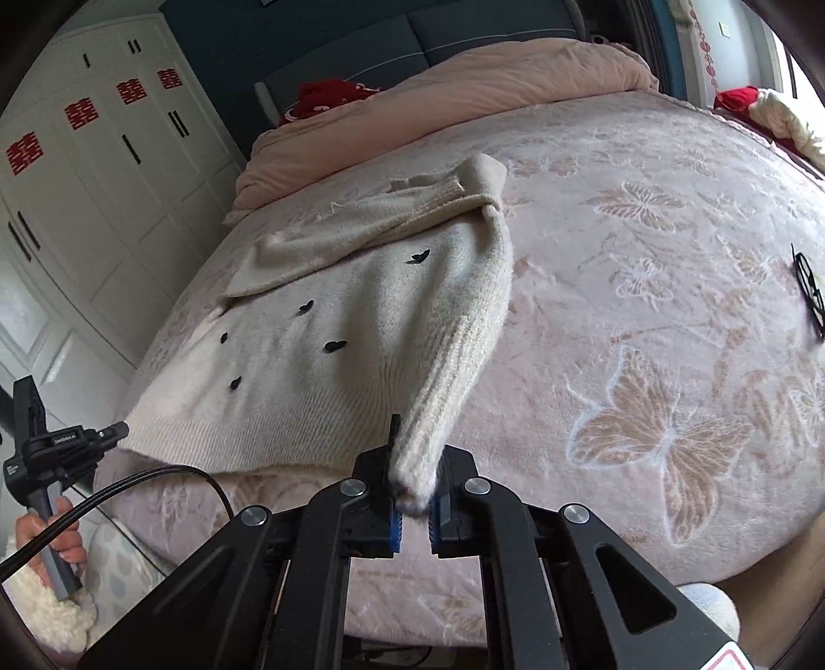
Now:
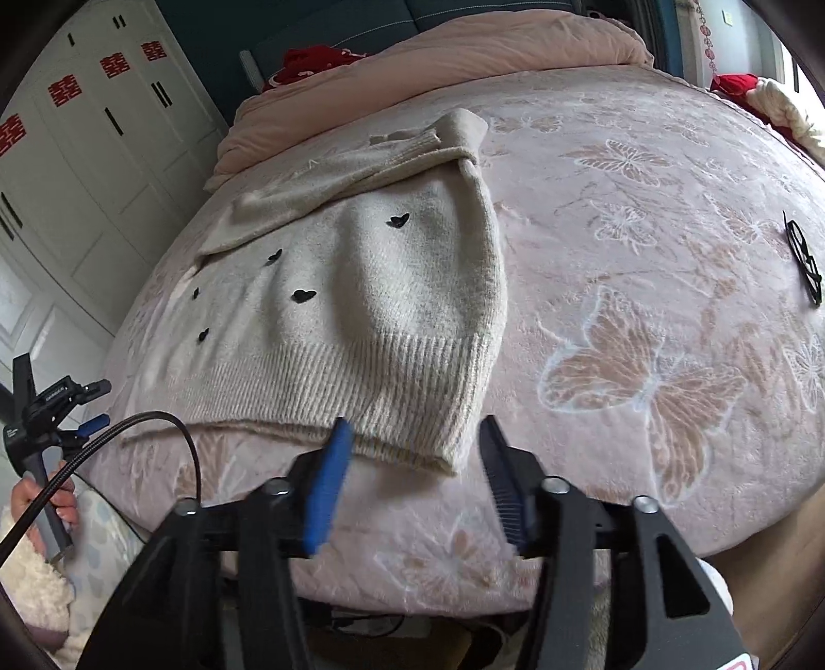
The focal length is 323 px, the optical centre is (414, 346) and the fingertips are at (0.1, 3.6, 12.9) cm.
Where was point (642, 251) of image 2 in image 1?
[660, 307]
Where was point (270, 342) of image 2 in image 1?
[301, 393]
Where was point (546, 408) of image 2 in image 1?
[574, 466]
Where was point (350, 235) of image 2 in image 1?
[382, 291]
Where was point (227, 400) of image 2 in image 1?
[261, 450]
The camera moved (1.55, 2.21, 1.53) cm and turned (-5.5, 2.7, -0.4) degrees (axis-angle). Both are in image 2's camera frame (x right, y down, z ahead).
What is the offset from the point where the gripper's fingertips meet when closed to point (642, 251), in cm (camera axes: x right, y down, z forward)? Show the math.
Match in image 1: (660, 307)
Lens distortion: too large to triangulate
Depth ~ 19.7 cm
Right of the camera ~ 17.7 cm
Down from the camera ~ -7.4 cm
Offset = (right, down, depth) - fingertips = (17.7, -7.4, 19.7) - (0.1, 3.6, 12.9) = (17.6, -11.0, 6.8) cm
Between the fingers? no
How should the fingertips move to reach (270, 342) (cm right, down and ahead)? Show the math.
Match in image 1: (301, 393)
Lens distortion: too large to triangulate
Depth ~ 25.1 cm
Right of the camera ~ -12.0 cm
Down from the camera ~ -0.3 cm
Offset = (right, down, depth) - fingertips = (-12.0, -0.3, 25.1) - (0.1, 3.6, 12.9) = (-12.1, -3.9, 12.2) cm
Between the fingers? no
